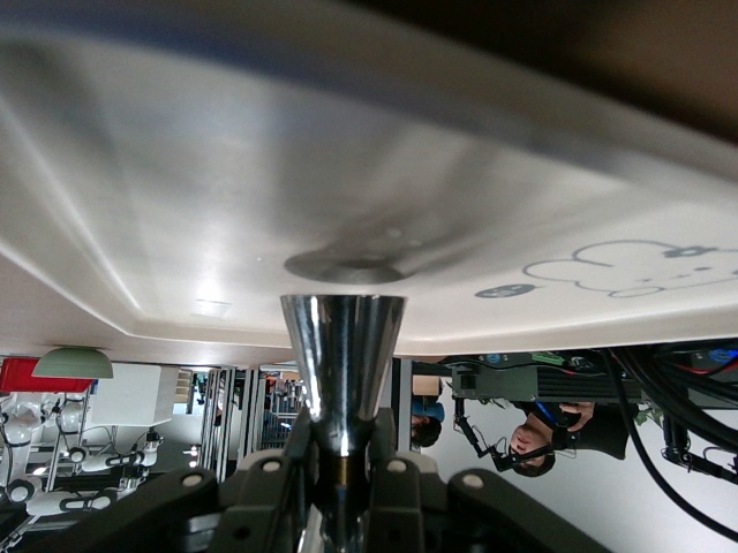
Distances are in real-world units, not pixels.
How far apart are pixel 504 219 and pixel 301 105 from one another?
54mm

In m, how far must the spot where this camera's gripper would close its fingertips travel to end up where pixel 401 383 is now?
0.316

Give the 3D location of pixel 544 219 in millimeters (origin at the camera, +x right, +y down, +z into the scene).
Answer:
(36, -13, 94)

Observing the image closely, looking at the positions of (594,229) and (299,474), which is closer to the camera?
(594,229)

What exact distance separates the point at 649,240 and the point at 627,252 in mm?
11

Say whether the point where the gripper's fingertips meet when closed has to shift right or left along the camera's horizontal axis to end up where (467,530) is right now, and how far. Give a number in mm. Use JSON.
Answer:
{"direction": "right", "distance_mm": 33}

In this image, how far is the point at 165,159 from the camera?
7.2 cm

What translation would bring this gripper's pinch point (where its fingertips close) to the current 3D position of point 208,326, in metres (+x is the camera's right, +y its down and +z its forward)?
(-0.100, -0.032, 0.135)

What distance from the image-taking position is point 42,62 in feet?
0.166

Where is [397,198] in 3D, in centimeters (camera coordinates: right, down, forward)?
(0.5, -1.6, 8.6)

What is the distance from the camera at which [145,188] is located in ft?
0.277

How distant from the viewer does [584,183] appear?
77 millimetres

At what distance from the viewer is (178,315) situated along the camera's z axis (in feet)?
0.861

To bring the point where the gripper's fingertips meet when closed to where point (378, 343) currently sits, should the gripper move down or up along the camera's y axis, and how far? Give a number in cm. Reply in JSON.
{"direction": "up", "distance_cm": 4.4}

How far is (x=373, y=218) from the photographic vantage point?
3.84 inches

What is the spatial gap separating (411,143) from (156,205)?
0.191 ft

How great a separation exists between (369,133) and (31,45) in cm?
4.0

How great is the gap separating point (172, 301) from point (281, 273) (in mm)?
90

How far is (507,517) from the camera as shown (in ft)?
0.316

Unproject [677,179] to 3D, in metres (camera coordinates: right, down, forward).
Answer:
(0.050, -0.017, 0.073)

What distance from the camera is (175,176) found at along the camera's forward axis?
79 millimetres

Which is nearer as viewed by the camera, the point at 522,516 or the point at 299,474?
the point at 522,516

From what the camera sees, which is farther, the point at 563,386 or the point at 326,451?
the point at 563,386

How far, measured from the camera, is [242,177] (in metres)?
0.079

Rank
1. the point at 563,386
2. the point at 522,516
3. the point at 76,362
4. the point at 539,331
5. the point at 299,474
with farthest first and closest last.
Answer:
1. the point at 76,362
2. the point at 563,386
3. the point at 539,331
4. the point at 299,474
5. the point at 522,516

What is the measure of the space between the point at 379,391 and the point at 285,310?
3.8 cm

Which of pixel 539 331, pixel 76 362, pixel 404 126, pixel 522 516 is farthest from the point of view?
pixel 76 362
